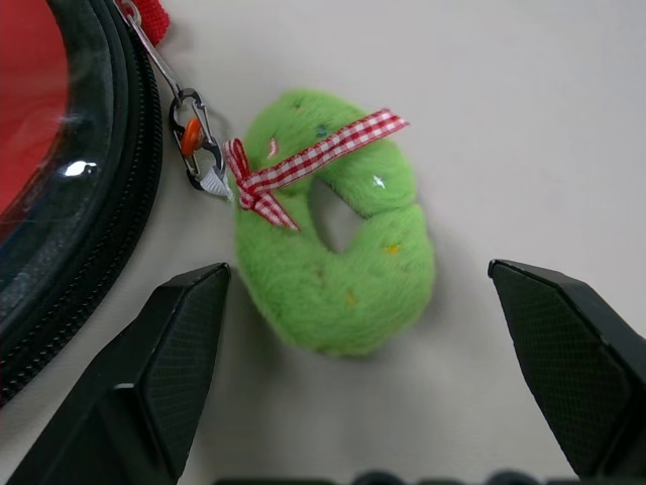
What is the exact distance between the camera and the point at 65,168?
0.096 meters

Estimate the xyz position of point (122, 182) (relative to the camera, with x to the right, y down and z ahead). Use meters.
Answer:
(-0.050, -0.015, 0.101)

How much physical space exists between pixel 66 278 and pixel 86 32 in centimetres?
6.9

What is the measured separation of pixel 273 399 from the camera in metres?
0.101

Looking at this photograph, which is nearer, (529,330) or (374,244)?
(529,330)

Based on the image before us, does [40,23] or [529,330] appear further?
[40,23]

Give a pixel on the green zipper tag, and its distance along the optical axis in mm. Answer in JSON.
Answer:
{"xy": [338, 237], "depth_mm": 123}

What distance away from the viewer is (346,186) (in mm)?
122

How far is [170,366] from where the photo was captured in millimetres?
67

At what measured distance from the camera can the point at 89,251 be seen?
0.307 ft

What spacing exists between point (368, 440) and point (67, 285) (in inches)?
3.31

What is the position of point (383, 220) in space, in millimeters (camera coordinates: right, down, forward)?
(19, -6, 118)

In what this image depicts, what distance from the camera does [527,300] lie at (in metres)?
0.086

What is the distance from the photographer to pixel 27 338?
8.6 centimetres

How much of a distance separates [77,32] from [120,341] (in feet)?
0.305

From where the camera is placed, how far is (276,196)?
0.108m

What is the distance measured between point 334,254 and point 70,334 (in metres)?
0.071
